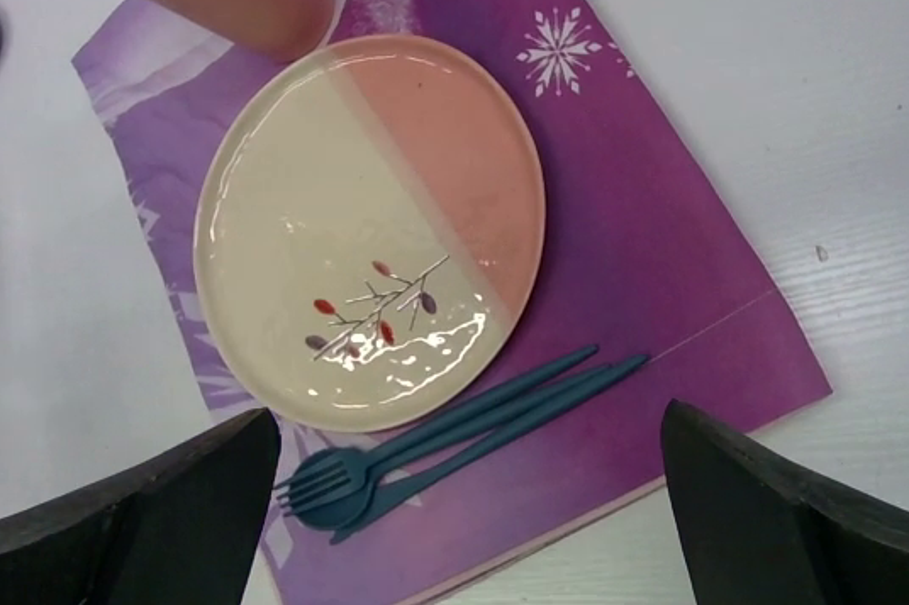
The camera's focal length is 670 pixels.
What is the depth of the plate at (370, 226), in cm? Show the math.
True size ≈ 20.8 cm
Edges: (368, 38), (368, 431)
Size in pixels = 431 - 38 = 393 px
Distance from the camera = focal length × true size / size in pixels = 670 × 20.8 / 393 = 35.5 cm
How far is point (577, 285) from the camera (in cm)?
31.0
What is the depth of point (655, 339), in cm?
29.5
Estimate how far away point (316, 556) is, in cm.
34.9
